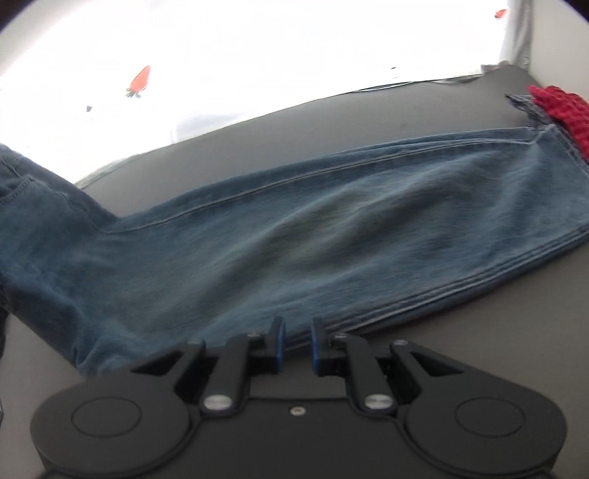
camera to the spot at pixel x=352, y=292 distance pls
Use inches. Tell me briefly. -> Roughly 8.1 in.
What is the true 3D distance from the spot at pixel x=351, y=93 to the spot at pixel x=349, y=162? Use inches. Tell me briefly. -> Straight line: 11.6 in.
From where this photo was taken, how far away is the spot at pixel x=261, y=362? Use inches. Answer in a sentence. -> The depth is 3.6 in.
